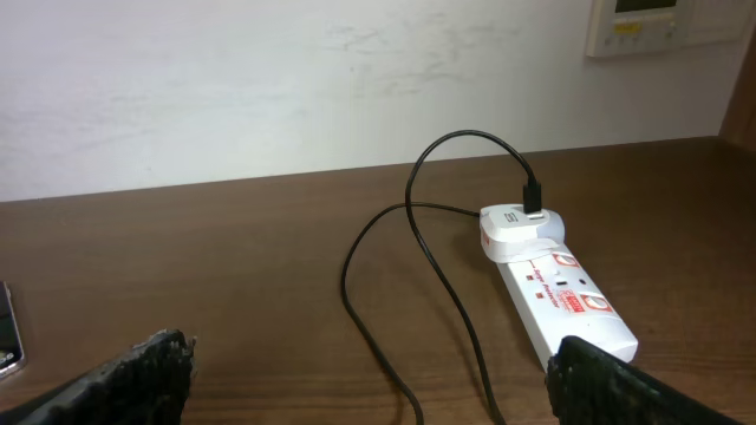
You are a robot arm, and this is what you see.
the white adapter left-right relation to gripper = Right
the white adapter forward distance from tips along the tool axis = 166 millimetres
